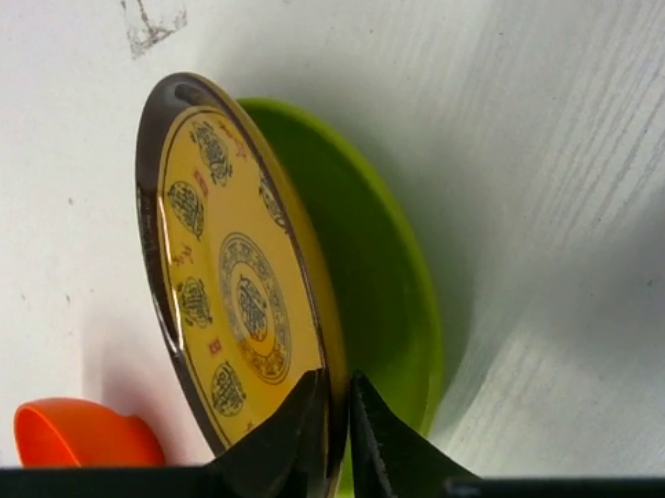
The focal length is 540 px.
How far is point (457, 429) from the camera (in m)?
0.180
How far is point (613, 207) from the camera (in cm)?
13.1
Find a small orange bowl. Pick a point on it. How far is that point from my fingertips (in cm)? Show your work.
Where the fingertips would meet: at (335, 371), depth ≈ 14.9 cm
Small orange bowl: at (58, 431), depth ≈ 28.1 cm
Ahead = object depth - fingertip depth = 28.1 - 14.9 = 13.2 cm
Right of the fingertips ≈ -14.6 cm
Down from the fingertips ≈ 4.8 cm
Straight-line distance = √(ahead² + right² + down²) = √(13.2² + (-14.6)² + 4.8²) = 20.3 cm
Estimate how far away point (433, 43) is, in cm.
14.7
